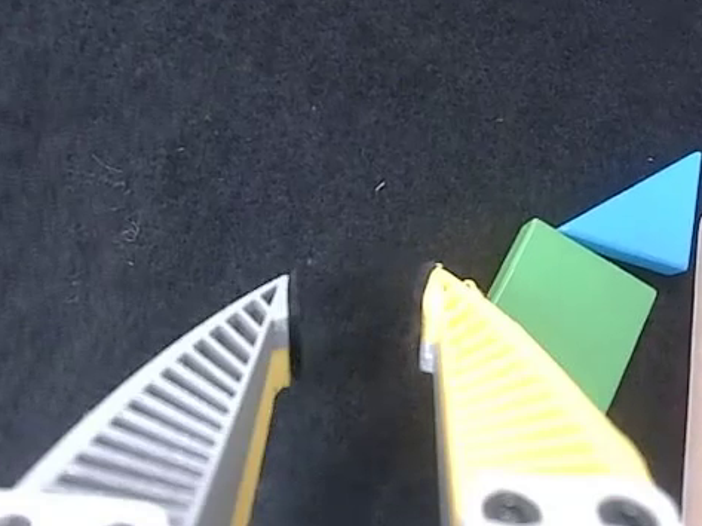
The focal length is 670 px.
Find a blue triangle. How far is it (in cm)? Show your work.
Pixel: (643, 226)
Endpoints: (629, 189), (675, 272)
Span in pixels = √((675 − 629)² + (272 − 189)²) = 95 px
Physical span ≈ 2.3 cm
Distance = focal length × physical span / span in pixels = 670 × 2.3 / 95 = 16.2 cm
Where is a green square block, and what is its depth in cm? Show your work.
Pixel: (578, 303)
Endpoints: (499, 271), (631, 351)
Span in pixels = √((631 − 499)² + (351 − 271)²) = 154 px
Physical span ≈ 3.5 cm
Distance = focal length × physical span / span in pixels = 670 × 3.5 / 154 = 15.2 cm
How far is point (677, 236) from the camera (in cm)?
17.2
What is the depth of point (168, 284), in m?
0.160
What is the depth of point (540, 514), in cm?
7.5
